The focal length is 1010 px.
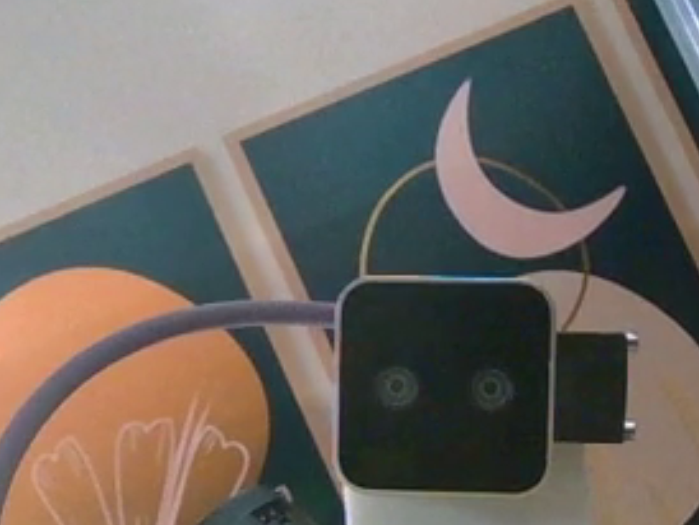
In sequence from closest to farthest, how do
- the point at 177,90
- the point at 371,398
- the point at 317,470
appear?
the point at 371,398, the point at 317,470, the point at 177,90

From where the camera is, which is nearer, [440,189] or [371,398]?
[371,398]

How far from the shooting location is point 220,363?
32.11 inches

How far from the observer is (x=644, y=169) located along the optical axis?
2.818ft

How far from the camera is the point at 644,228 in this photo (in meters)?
0.85

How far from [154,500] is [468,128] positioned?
0.40 meters

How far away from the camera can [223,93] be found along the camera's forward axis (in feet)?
2.82

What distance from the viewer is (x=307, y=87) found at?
0.86m

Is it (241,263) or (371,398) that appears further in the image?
(241,263)

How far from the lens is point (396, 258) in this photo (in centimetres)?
83.8

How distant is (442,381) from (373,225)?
652 mm

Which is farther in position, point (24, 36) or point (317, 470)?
point (24, 36)

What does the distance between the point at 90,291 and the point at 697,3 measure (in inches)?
21.84

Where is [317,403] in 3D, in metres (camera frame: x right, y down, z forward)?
(-0.025, 0.115, 0.812)

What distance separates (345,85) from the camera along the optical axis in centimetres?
86.4

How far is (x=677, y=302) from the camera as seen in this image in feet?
2.75

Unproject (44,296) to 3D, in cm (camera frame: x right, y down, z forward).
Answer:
(-24.5, 2.9, 82.1)

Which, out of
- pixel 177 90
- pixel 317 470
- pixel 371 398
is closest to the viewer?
pixel 371 398

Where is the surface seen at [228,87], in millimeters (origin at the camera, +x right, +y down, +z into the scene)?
(-99, -142, 860)

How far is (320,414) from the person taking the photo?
0.81 meters

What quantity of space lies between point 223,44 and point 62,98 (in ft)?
0.46

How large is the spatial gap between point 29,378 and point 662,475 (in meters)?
0.52

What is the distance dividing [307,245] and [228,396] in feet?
0.46
